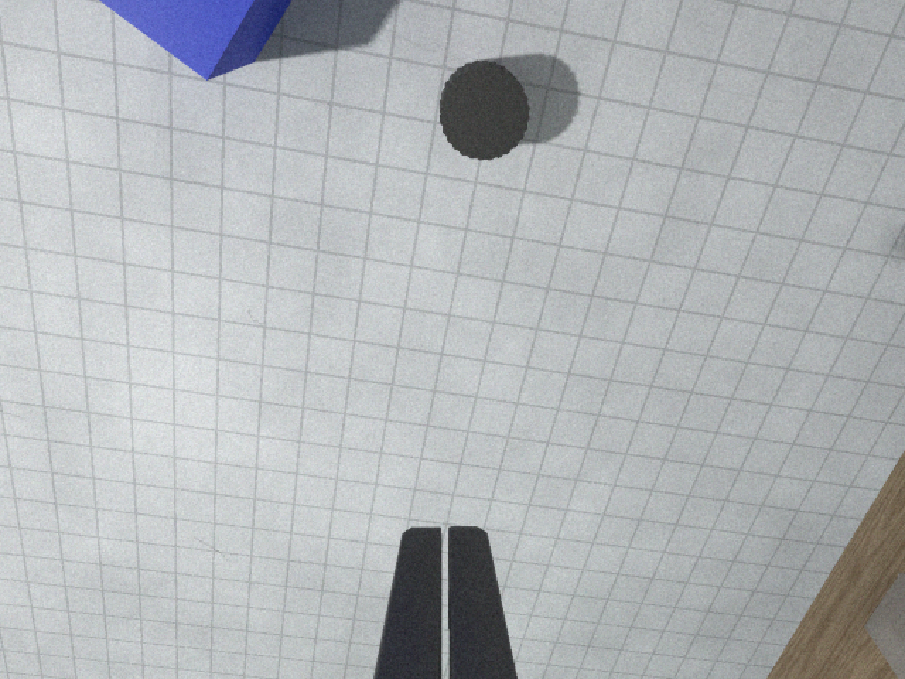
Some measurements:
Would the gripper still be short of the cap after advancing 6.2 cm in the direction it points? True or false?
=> true
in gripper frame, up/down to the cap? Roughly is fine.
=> up: 4 cm
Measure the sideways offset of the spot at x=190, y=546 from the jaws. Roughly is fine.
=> left: 10 cm
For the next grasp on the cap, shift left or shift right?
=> right
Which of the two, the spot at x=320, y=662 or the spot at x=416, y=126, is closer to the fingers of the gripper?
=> the spot at x=416, y=126
